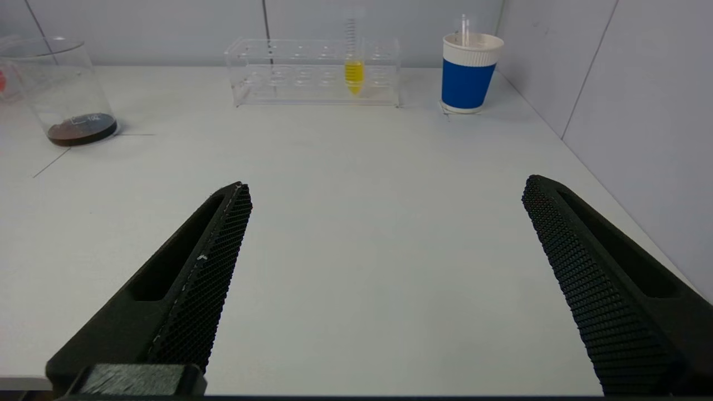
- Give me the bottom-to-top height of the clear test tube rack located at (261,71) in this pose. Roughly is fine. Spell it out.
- Five centimetres
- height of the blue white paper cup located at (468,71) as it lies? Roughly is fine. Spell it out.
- Nine centimetres
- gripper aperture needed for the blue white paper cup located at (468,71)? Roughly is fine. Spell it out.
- Six centimetres
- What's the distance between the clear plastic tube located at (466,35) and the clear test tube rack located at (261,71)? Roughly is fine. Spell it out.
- Thirty centimetres
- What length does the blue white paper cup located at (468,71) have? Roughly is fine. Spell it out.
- Eleven centimetres
